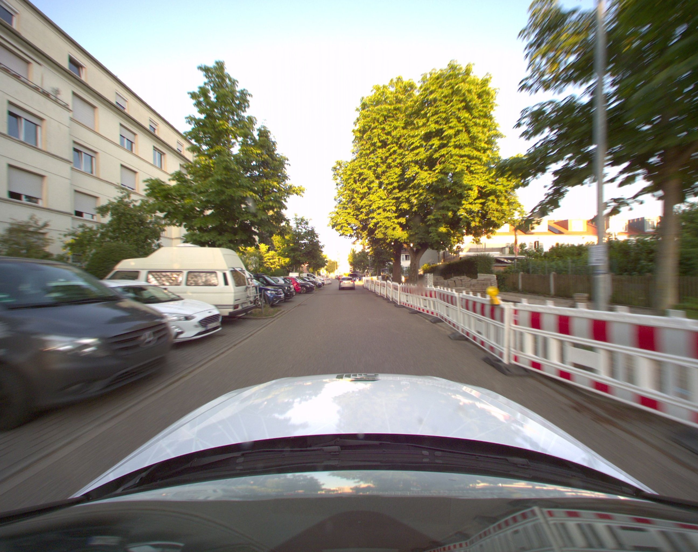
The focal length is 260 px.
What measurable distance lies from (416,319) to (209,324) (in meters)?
6.17

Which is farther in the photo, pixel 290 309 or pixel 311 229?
pixel 311 229

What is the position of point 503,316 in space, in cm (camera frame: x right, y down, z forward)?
(247, 68, 432)

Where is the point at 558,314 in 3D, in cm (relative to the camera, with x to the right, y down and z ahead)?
(278, 53, 355)

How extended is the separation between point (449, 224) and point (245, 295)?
1720 centimetres

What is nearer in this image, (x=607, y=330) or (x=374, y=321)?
(x=607, y=330)

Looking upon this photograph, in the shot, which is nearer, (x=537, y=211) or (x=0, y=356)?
(x=0, y=356)

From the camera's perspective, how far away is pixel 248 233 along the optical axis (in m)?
10.9

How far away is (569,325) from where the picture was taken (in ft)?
11.2

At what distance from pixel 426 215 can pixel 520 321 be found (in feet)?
49.6

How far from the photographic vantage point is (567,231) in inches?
1341

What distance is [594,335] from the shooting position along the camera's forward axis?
313 cm

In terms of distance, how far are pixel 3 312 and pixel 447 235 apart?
18094mm

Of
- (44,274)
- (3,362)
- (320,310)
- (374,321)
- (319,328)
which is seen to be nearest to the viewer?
(3,362)

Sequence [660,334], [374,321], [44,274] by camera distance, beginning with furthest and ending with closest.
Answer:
[374,321]
[44,274]
[660,334]

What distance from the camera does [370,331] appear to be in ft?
22.9

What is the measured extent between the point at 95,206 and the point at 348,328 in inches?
829

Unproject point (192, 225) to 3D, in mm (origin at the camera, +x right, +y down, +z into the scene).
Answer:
(-5935, -1760, 9593)

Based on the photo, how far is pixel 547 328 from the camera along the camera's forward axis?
3691 millimetres

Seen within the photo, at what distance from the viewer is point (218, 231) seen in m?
10.1

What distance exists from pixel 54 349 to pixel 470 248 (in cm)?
3042

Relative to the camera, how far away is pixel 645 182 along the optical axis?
4216 millimetres

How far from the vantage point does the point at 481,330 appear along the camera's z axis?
5.19 m
